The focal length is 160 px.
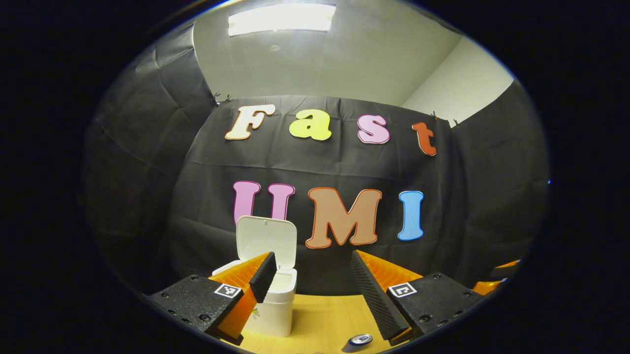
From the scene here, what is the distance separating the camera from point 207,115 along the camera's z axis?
788mm

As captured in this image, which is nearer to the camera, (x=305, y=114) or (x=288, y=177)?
(x=288, y=177)

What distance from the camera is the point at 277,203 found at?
649 mm

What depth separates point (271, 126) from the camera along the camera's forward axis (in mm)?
784

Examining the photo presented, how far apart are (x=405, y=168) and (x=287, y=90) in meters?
1.963

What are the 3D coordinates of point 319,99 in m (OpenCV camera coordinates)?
(0.027, -0.554, 0.842)

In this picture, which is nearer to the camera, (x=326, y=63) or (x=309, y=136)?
(x=309, y=136)

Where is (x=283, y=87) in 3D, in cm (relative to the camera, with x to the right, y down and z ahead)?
(-43.0, -143.9, 177.0)

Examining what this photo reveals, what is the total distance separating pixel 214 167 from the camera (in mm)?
708

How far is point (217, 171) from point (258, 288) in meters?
0.790

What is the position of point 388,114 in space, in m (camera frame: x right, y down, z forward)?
(0.441, -0.439, 0.781)

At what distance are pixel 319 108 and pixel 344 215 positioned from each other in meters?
0.668

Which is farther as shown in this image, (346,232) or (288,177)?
(288,177)

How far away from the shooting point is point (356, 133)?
2.473 ft

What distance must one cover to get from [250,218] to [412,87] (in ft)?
7.864

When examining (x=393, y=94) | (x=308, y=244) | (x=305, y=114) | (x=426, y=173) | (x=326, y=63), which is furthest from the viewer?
(x=393, y=94)

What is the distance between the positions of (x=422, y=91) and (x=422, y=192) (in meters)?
1.689

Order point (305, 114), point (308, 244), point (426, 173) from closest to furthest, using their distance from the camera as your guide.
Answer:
point (308, 244) → point (426, 173) → point (305, 114)

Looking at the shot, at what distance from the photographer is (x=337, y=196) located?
0.622m

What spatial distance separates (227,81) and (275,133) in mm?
1902

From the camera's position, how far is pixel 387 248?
615 mm

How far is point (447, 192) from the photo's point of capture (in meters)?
0.586

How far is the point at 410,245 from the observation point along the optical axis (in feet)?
1.933
